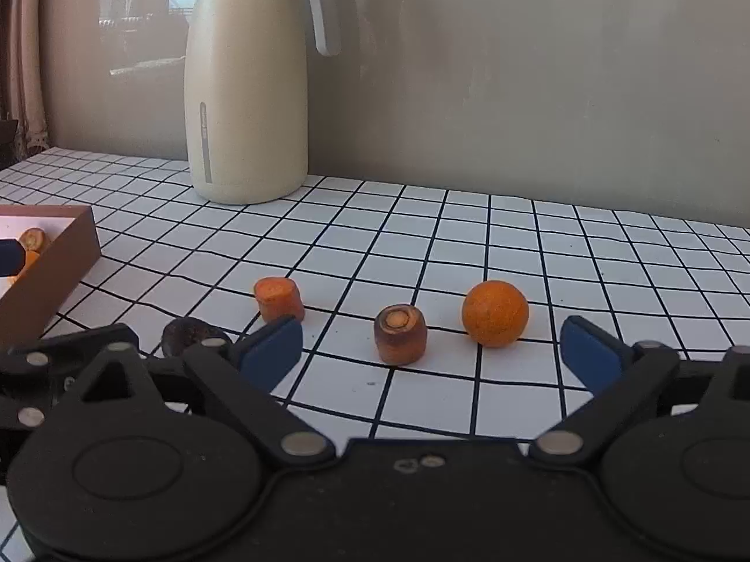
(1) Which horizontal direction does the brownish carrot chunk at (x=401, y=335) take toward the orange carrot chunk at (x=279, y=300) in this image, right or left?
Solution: Left
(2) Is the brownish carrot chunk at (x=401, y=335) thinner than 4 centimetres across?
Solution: Yes
